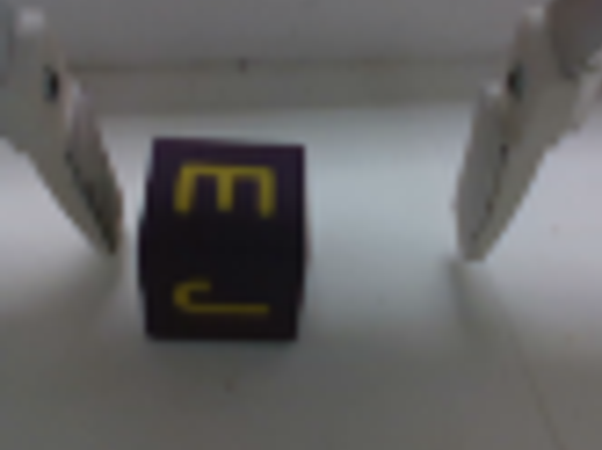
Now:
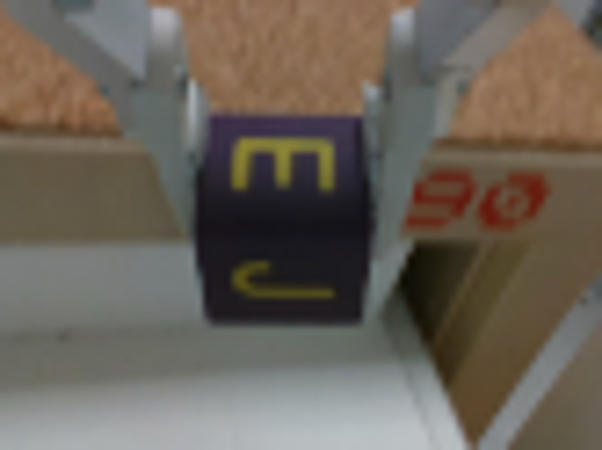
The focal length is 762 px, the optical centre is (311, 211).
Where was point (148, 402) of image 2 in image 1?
[339, 129]
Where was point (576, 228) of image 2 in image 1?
out of view
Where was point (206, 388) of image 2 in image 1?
[402, 117]
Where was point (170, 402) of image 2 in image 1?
[363, 130]
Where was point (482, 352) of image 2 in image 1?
out of view
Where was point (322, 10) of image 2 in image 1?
out of view
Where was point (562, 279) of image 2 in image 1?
out of view
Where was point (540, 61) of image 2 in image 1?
out of view
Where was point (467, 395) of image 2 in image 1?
out of view
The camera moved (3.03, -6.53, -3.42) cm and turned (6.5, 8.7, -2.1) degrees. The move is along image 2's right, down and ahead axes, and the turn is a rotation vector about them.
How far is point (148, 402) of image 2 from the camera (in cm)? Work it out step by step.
In image 1: (339, 129)
Lens distortion: small
Without the rotation = (339, 129) rotated by (-6.5, -8.7, 2.1) degrees = (224, 215)
Disparity in y = 215 − 402 = -187 px
Pixels from centre = 215 − 211 = 4 px
Depth = (focal length × move down − pixels from centre × move ahead) ÷ disparity = (762 × (-6.53) − 4 × (-3.42)) ÷ (-187) = (-4975.86 − (-13.68)) ÷ (-187) = -4962.18 ÷ (-187) = 26.5 cm
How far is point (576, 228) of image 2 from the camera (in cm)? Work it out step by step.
In image 1: out of view, so can't triangulate
Depth by eye ≈ 27.5 cm
